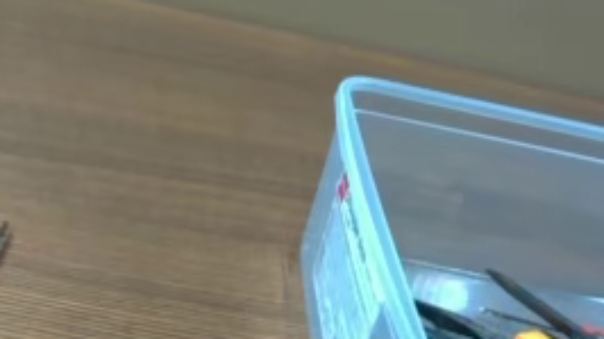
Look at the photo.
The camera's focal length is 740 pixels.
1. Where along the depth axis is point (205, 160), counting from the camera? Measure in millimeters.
436mm.
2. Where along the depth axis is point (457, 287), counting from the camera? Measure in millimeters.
407mm.
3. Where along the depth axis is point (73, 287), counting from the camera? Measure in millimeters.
324mm.
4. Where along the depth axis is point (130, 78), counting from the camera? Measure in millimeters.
487mm.
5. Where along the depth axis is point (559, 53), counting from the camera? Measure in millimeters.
665mm.
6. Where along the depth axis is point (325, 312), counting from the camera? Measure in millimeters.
324mm.
